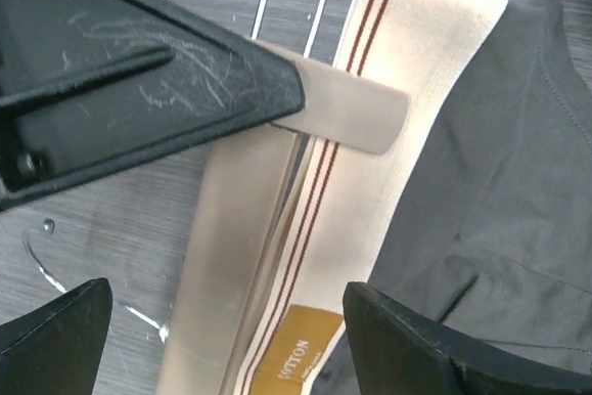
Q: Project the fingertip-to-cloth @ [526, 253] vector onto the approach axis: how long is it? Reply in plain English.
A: The approach depth from the fingertips to the cloth @ [526, 253] is about 5.6 cm.
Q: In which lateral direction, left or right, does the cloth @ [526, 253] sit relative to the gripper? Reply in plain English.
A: The cloth @ [526, 253] is positioned to the gripper's right.
